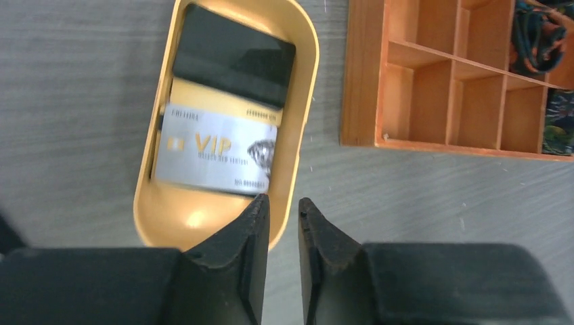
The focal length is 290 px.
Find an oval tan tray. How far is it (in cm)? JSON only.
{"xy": [180, 214], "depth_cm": 21.4}
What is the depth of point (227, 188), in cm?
22.2
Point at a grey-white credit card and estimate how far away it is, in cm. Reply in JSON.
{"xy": [216, 150], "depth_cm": 21.6}
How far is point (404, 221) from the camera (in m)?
0.323
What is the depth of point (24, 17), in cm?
17.4
